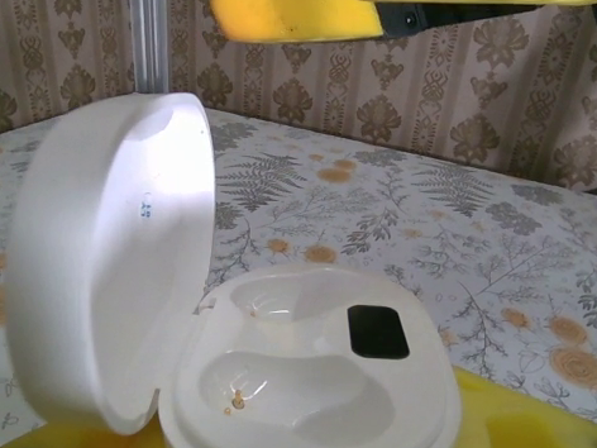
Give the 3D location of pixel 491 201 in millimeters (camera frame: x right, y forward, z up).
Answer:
(221, 560, 26)

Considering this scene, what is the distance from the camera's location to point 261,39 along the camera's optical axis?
15.9cm

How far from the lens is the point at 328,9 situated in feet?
0.54

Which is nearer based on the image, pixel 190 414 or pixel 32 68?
pixel 190 414

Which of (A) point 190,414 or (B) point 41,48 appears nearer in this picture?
(A) point 190,414

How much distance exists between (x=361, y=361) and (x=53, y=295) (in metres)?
0.04

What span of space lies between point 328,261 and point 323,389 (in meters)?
0.36

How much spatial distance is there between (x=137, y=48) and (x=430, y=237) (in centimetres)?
59.6

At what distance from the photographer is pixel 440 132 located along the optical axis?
2.314ft

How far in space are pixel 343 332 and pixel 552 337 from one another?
34.4cm

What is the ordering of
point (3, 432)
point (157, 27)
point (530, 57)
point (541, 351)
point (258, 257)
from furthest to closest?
point (157, 27) > point (530, 57) > point (258, 257) > point (541, 351) > point (3, 432)

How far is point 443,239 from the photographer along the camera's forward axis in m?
0.48

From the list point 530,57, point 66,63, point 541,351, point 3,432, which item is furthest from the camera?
point 66,63

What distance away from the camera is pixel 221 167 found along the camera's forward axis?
580mm

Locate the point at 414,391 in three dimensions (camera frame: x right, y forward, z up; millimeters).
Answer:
(16, 67, -23)

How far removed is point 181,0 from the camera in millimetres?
777

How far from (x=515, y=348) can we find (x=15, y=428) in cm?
31.6

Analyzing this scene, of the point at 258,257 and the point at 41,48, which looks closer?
the point at 258,257

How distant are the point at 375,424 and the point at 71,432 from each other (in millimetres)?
44

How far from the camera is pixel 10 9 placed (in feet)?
1.95

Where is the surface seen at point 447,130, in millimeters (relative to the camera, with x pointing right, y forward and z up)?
(213, 700, 134)

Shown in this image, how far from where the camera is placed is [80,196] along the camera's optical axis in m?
0.06

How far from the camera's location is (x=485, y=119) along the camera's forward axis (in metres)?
0.67
